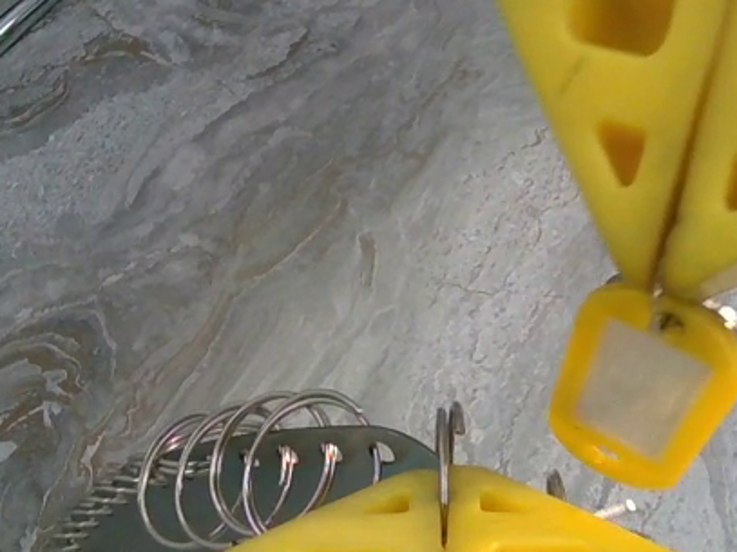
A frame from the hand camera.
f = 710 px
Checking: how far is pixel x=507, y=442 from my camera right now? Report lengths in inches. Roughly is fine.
approximately 9 inches
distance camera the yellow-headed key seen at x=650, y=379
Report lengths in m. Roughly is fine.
approximately 0.08 metres
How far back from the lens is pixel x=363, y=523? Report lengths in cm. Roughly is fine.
approximately 8 centimetres
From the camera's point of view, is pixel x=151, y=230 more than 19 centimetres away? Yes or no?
yes
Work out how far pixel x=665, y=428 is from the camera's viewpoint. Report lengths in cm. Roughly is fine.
approximately 9 centimetres
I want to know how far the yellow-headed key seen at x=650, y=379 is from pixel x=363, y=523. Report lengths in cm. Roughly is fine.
approximately 4 centimetres
